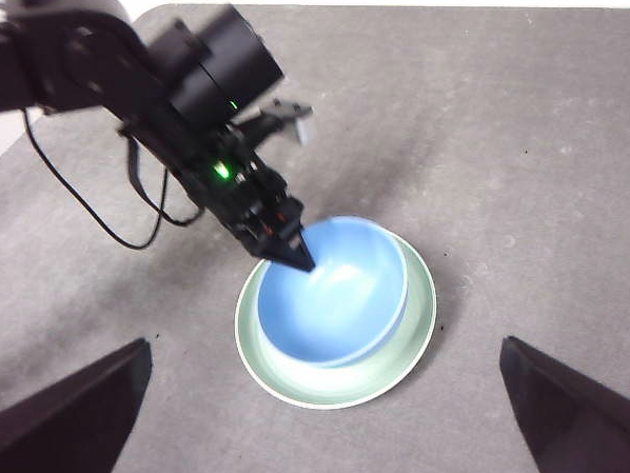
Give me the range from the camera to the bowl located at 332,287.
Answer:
About 0.471 m.
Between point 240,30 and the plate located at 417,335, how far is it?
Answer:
About 0.297 m.
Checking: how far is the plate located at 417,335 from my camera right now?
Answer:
About 0.440 m.
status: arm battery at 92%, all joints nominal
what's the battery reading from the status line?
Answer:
92%
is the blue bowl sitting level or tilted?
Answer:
tilted
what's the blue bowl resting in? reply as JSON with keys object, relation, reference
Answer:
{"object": "blue bowl", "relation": "in", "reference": "pale green dish"}
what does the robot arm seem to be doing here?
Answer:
handling a bowl, stacking or unstacking it
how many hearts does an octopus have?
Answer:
An octopus has three hearts.
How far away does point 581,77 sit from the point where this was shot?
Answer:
About 0.586 m.
